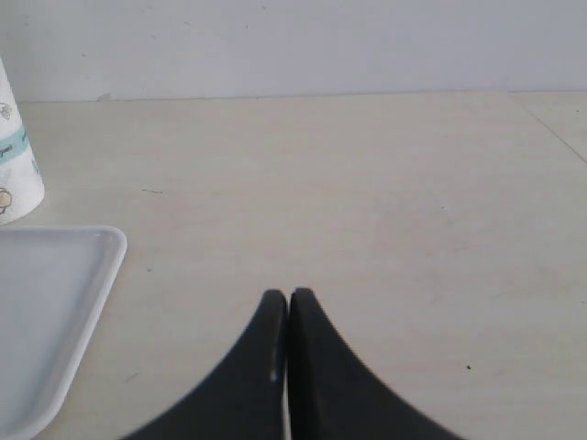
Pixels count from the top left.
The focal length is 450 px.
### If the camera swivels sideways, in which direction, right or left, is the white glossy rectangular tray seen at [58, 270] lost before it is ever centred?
right

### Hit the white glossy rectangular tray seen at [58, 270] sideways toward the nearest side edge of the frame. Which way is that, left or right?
left

